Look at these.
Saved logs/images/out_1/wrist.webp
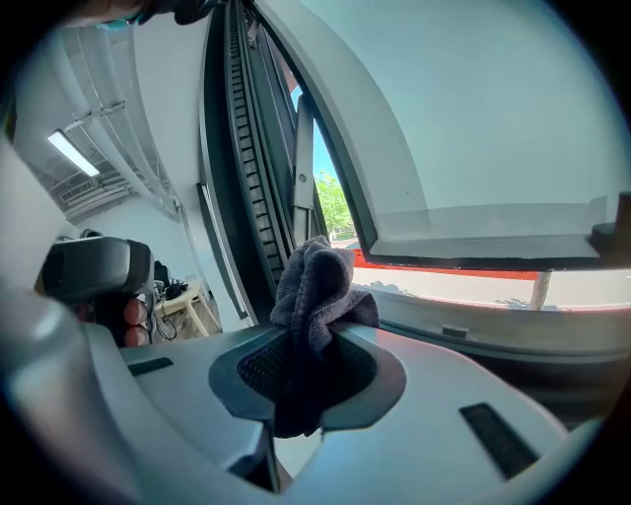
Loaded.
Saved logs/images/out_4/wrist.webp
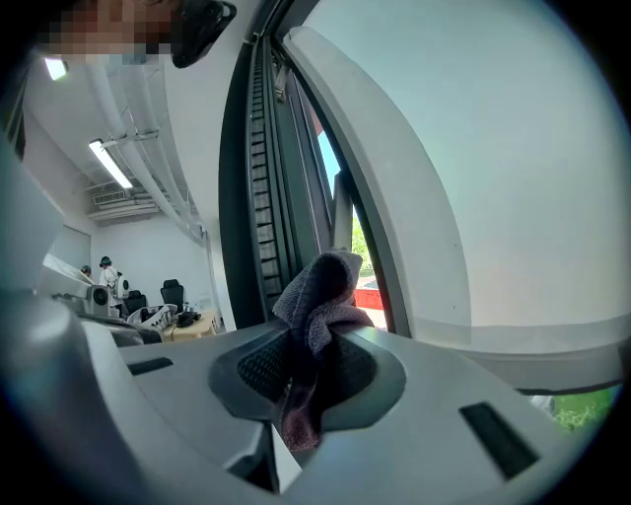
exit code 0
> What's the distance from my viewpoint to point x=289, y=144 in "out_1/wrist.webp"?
Maybe 0.187 m.
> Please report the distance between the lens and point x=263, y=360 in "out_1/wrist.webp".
0.065 m from the camera.
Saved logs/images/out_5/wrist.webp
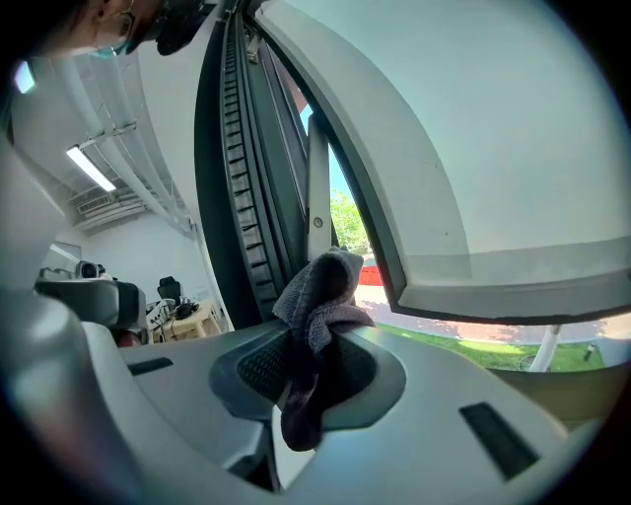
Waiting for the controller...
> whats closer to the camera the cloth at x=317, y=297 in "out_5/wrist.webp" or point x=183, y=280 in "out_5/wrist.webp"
The cloth at x=317, y=297 in "out_5/wrist.webp" is nearer the lens.
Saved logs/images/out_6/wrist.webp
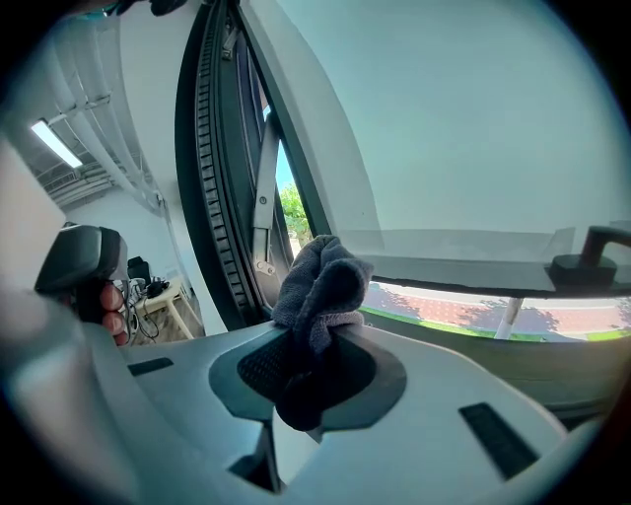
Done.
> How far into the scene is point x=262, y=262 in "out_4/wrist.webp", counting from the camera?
The depth is 0.120 m.
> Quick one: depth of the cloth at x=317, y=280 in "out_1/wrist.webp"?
It's 0.086 m away.
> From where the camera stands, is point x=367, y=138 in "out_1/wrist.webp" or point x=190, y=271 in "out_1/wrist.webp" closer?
Point x=367, y=138 in "out_1/wrist.webp" is in front.
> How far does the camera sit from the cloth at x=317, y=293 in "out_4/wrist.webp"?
It's about 0.086 m away.
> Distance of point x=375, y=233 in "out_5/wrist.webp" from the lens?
I'd say 0.177 m.
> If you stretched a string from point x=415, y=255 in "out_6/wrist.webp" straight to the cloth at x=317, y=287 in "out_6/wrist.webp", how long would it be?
Straight line: 0.189 m.
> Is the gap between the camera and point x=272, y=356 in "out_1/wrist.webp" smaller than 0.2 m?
yes
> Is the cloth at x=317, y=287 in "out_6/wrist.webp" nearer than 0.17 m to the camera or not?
yes
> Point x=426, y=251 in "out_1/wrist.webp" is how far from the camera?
Roughly 0.181 m from the viewpoint.
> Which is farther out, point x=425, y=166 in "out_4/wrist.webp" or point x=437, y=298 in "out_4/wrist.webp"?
I think point x=437, y=298 in "out_4/wrist.webp".
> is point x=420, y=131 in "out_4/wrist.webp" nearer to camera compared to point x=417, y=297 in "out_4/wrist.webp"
yes
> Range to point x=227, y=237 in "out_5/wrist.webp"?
Somewhere near 0.122 m.
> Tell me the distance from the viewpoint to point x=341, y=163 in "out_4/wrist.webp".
That's 0.179 m.
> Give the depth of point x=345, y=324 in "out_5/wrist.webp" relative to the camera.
It's roughly 0.084 m from the lens.
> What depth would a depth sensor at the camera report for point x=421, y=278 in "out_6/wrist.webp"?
I'd say 0.166 m.
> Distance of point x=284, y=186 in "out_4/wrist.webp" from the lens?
Somewhere near 0.131 m.
